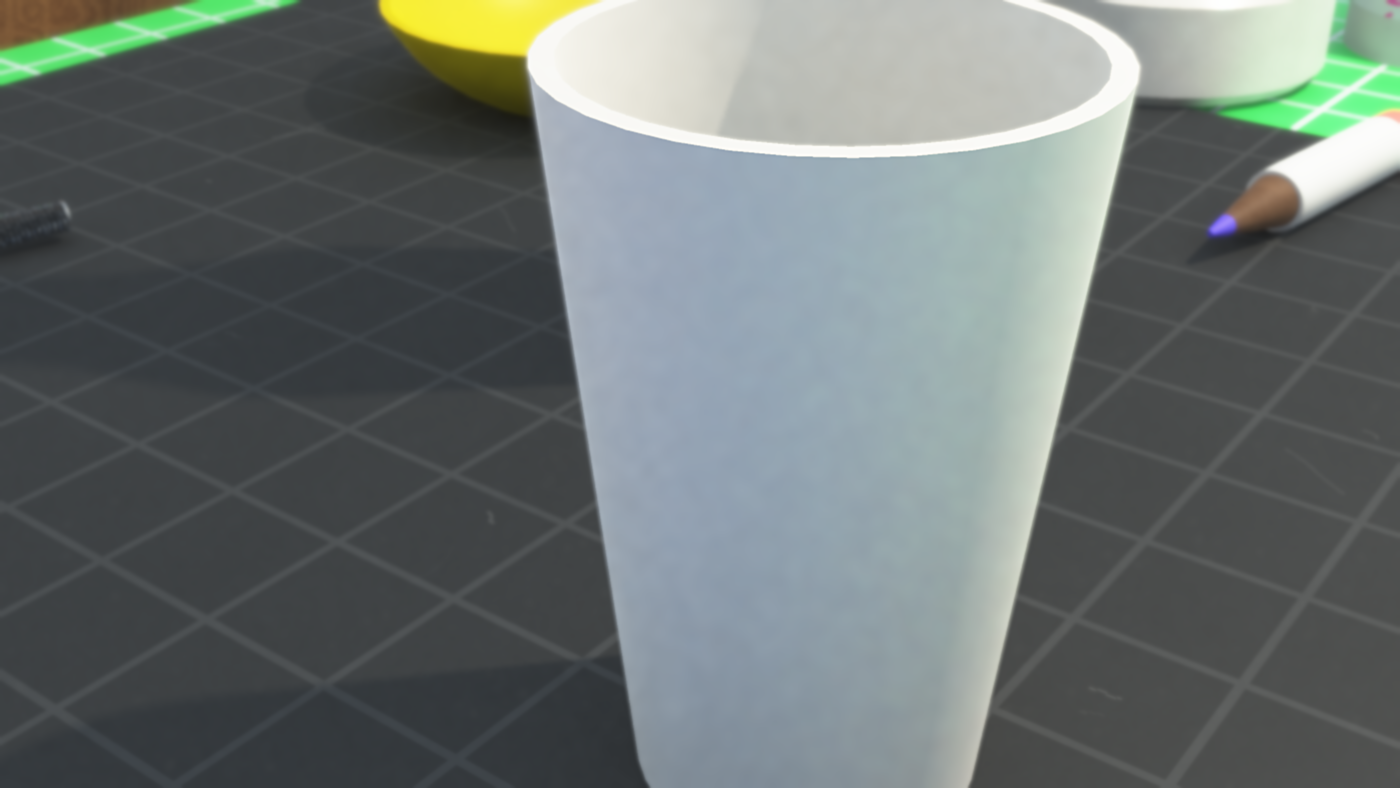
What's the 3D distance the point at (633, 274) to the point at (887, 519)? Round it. As the crow flies, the point at (633, 274) to the point at (887, 519) is 0.04 metres.
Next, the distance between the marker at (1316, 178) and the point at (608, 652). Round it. The direct distance between the marker at (1316, 178) and the point at (608, 652) works out to 0.24 metres.
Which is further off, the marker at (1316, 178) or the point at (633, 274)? Of the marker at (1316, 178) and the point at (633, 274), the more remote from the camera is the marker at (1316, 178).
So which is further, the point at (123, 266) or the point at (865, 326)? Of the two, the point at (123, 266) and the point at (865, 326), the farther is the point at (123, 266).
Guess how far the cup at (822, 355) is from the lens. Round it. The depth of the cup at (822, 355) is 0.18 metres.
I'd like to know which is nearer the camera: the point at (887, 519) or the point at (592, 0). Depth-wise, of the point at (887, 519) and the point at (592, 0), the nearer is the point at (887, 519).
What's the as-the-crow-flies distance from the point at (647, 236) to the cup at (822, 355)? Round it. The cup at (822, 355) lies at a distance from the point at (647, 236) of about 0.02 metres.
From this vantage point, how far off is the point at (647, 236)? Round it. Relative to the camera, the point at (647, 236) sits at a depth of 0.17 metres.
